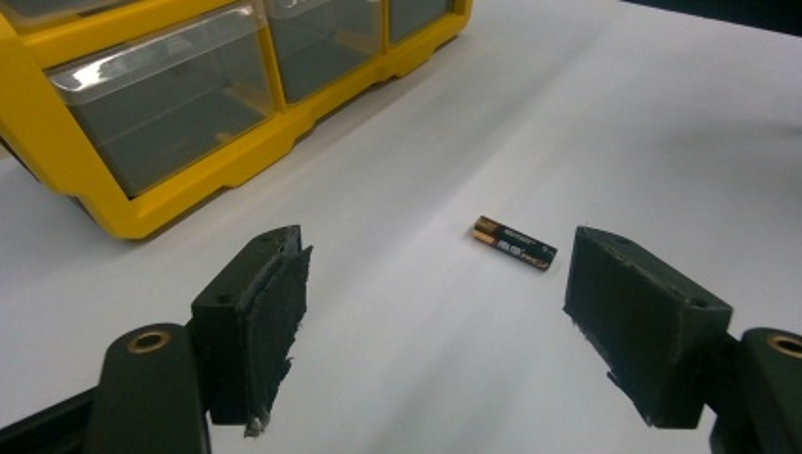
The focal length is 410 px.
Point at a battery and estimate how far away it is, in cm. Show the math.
Location: (494, 233)
Edges: (475, 226), (551, 260)
Size in the image = √((551 − 475)² + (260 − 226)²) = 83 px
Physical size ≈ 4.8 cm
Depth = focal length × physical size ÷ size in the image = 410 × 4.8 ÷ 83 = 23.7 cm
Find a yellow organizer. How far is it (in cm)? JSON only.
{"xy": [165, 93], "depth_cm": 22.5}
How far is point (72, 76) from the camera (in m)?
0.180
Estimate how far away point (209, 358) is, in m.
0.066
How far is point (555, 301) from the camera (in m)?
0.230
